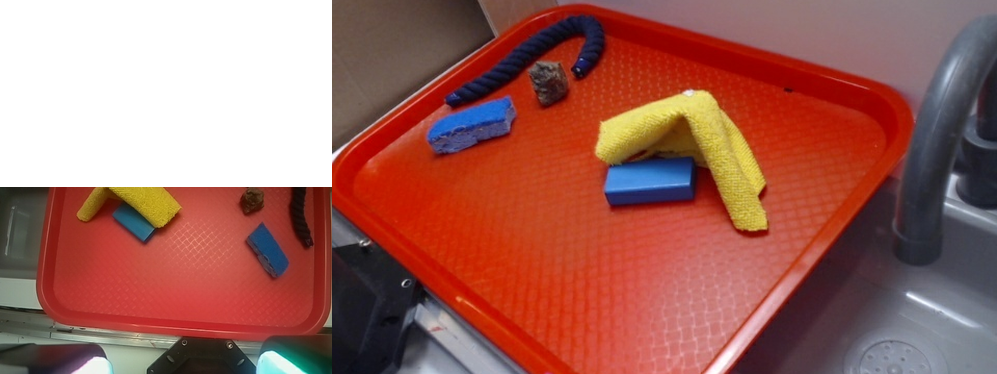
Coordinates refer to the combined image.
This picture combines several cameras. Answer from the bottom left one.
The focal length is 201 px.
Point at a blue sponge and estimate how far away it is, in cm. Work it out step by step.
Pixel: (268, 248)
Edge pixels: (253, 230), (282, 273)
Apparent size = sqrt((282 - 253)^2 + (273 - 230)^2) = 52 px
Physical size ≈ 7.0 cm
Distance from the camera = focal length * physical size / apparent size = 201 * 7.0 / 52 = 27.1 cm
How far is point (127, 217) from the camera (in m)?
0.281
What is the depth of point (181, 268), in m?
0.288
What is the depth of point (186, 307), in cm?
28.4
